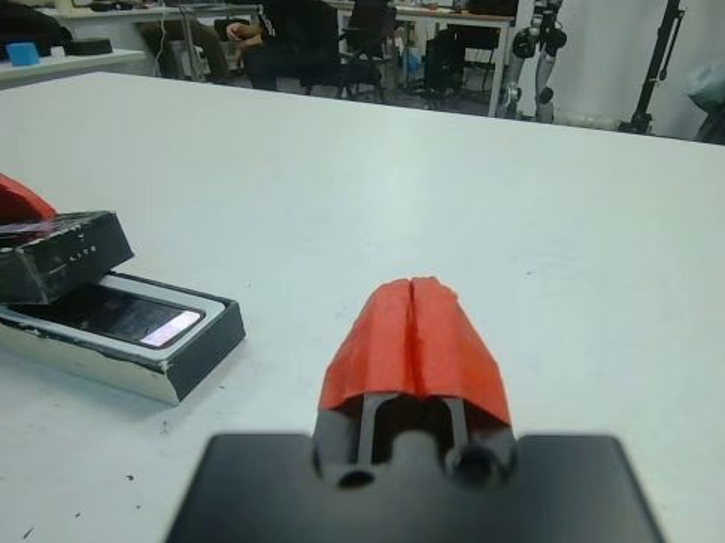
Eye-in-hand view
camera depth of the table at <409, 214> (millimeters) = 359
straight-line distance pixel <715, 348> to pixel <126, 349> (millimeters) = 270
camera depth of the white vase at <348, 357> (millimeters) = not in the image
